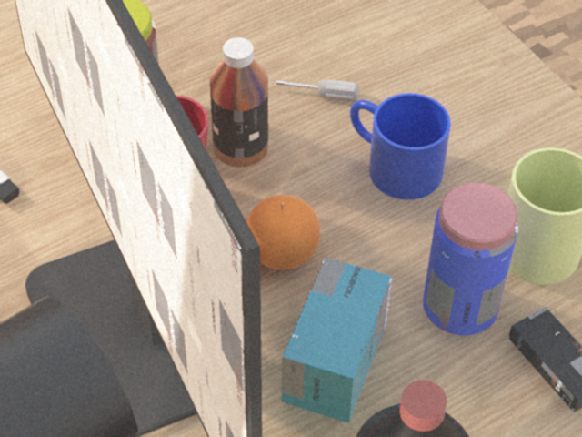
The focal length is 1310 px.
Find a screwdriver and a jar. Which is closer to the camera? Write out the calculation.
Screwdriver: at (331, 88), depth: about 146.1 cm
Jar: at (469, 259), depth: about 117.7 cm
Compare the depths: 117.7 < 146.1
Answer: jar
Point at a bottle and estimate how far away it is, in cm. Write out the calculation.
Location: (239, 106)
Endpoints: (211, 102), (267, 102)
Size in pixels = 267 - 211 = 56 px
True size: about 5.8 cm
Distance = focal length * true size / size in pixels = 1310 * 5.8 / 56 = 135.7 cm
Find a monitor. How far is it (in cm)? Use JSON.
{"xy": [150, 227], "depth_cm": 99.7}
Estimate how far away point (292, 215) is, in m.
1.28
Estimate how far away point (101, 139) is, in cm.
107.7
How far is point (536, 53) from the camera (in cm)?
263.8
